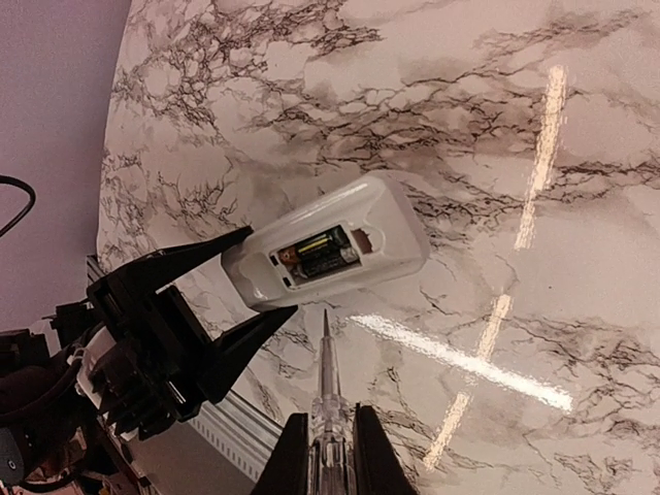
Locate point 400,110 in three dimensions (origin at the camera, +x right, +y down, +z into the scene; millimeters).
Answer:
(57, -97, 242)

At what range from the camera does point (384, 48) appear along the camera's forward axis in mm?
242

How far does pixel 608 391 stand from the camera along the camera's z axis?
0.169 meters

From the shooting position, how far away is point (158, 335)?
18.4 centimetres

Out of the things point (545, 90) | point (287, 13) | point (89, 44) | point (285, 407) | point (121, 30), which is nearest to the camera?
point (545, 90)

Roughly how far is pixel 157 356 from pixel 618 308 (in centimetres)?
28.3

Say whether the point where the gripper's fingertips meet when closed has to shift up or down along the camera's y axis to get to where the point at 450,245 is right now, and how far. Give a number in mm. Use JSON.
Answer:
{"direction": "up", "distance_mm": 50}

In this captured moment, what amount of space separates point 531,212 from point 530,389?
121 millimetres

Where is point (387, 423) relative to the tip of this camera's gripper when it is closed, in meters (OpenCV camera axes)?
(0.053, 0.100, 0.179)

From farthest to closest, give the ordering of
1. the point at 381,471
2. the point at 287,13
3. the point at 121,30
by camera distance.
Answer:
1. the point at 121,30
2. the point at 287,13
3. the point at 381,471

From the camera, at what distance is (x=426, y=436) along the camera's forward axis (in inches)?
9.92

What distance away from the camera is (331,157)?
28.0 centimetres

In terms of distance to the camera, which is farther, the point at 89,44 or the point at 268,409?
the point at 89,44

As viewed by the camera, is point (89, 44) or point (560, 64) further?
point (89, 44)

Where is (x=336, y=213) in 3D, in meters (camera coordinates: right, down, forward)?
(0.007, -0.014, 0.156)

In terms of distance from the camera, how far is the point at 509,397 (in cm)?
21.2

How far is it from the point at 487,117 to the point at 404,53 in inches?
3.13

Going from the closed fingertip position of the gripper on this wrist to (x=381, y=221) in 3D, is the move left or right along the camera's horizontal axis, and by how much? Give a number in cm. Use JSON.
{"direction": "right", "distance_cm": 2.2}

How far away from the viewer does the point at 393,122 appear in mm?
246

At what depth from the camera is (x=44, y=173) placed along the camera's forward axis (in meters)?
0.533

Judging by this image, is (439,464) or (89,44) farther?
(89,44)

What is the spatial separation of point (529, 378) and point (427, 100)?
0.206 meters

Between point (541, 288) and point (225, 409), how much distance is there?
0.381 metres

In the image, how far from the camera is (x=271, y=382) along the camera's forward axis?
0.349 metres

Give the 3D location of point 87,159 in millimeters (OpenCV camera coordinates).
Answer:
(-472, -172, 594)

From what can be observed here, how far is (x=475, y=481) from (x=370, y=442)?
0.242m

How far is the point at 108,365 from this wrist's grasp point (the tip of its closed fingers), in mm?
84
